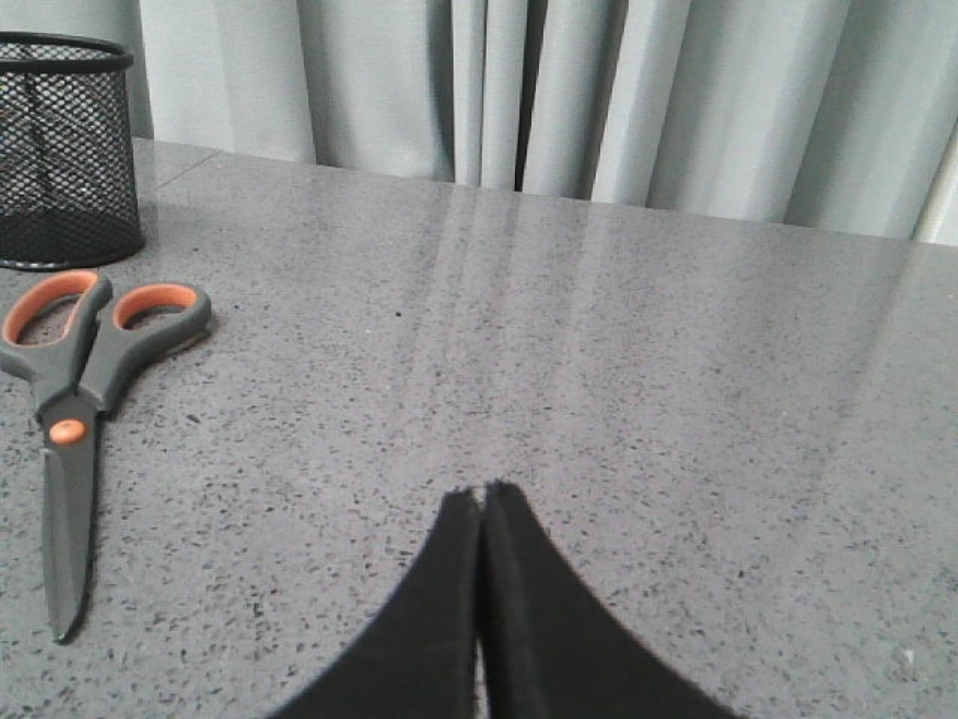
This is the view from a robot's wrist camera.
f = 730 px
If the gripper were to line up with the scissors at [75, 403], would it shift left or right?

left

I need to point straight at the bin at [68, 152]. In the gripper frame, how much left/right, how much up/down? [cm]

left: 19.4, up: 3.3

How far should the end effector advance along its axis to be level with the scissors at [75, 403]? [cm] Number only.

13.1

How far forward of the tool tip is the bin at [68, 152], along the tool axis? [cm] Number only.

26.4

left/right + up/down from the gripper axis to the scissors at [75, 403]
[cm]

left: 13.7, down: 3.6

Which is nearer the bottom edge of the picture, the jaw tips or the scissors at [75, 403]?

the jaw tips

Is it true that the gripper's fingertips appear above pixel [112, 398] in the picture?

no

